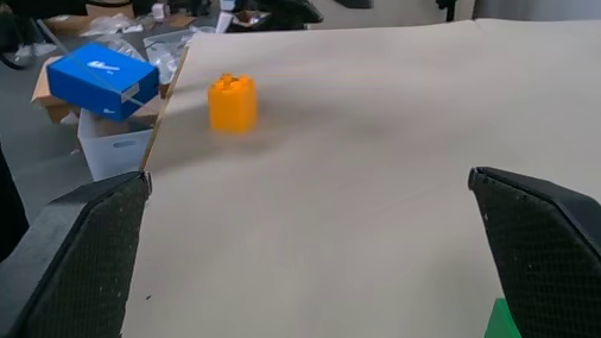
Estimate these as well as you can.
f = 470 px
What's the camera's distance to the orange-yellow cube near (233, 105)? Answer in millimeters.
382 mm
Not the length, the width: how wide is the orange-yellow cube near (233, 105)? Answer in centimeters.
4.0 cm
